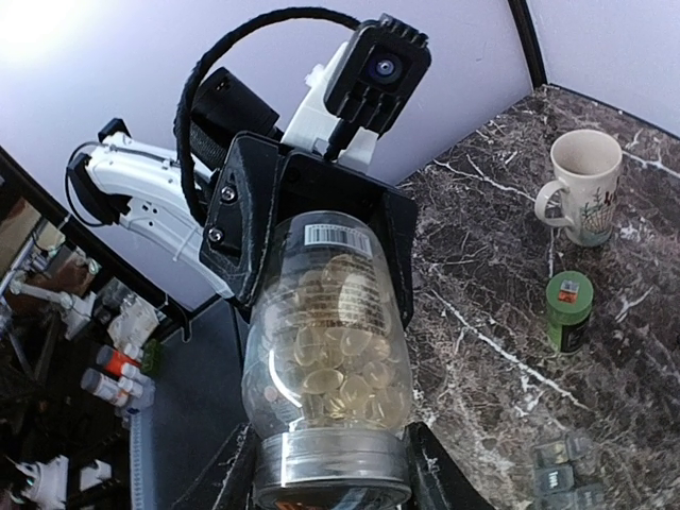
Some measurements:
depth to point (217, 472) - 67 mm
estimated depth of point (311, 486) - 67 mm
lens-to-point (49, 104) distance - 457 mm
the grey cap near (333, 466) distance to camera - 68 mm
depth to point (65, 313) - 1062 mm
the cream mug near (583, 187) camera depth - 341 mm
